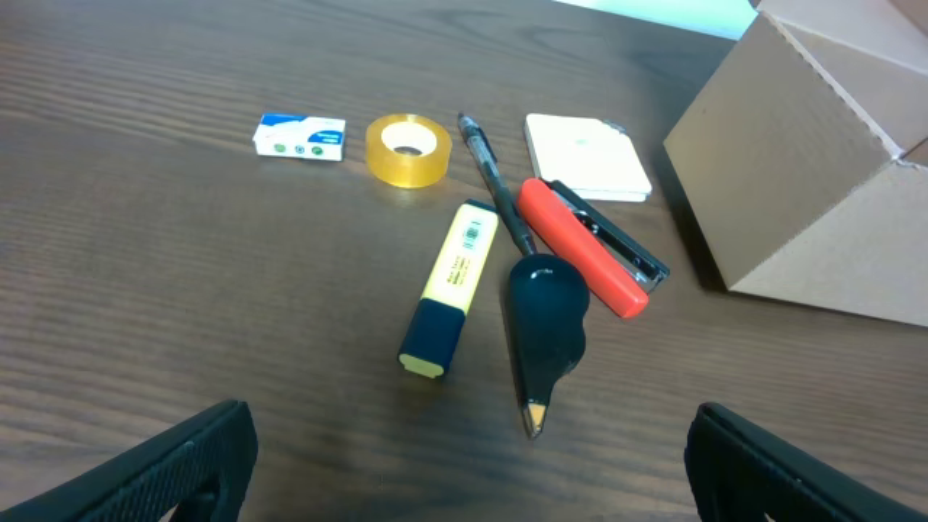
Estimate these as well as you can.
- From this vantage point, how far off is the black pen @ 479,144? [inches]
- Around 13.0 inches
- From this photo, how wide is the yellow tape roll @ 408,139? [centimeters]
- Around 5.3 centimeters
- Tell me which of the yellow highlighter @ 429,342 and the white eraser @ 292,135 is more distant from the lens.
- The white eraser
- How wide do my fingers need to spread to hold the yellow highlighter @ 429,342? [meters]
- Around 0.024 meters
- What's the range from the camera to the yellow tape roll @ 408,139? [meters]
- Around 0.311 meters
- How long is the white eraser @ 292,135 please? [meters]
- Around 0.053 meters
